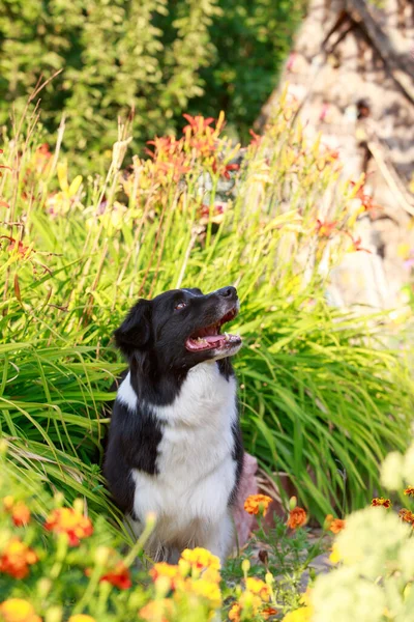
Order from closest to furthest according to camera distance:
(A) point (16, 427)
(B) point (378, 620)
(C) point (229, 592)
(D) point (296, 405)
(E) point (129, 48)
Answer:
1. (B) point (378, 620)
2. (C) point (229, 592)
3. (A) point (16, 427)
4. (D) point (296, 405)
5. (E) point (129, 48)

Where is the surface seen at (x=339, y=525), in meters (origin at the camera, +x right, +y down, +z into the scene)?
(0.44, 0.71, 2.72)

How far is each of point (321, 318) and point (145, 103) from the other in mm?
7319

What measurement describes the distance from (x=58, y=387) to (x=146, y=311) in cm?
55

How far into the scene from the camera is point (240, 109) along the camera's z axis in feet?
42.0

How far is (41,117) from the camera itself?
431 inches

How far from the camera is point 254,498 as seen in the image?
9.18 ft

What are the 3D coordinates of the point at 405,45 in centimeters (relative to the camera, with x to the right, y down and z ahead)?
(182, -244, 756)

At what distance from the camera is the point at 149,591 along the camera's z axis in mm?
1613

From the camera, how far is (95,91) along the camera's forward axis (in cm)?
1038

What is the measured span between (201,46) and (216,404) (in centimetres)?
925

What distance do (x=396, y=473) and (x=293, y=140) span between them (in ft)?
10.0

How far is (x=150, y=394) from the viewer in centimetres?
306

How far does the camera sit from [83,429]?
3.39 meters

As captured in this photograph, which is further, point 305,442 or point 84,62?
point 84,62

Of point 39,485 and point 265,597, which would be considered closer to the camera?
point 265,597

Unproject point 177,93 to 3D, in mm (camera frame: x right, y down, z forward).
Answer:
(-400, -2939, 11148)

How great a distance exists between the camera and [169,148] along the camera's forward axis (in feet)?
13.2

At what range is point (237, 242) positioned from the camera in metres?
4.36

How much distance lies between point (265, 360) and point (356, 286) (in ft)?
9.62

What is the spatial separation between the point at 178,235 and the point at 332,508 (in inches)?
64.1

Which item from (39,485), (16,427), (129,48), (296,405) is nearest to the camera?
(39,485)

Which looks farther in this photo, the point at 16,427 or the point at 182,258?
the point at 182,258
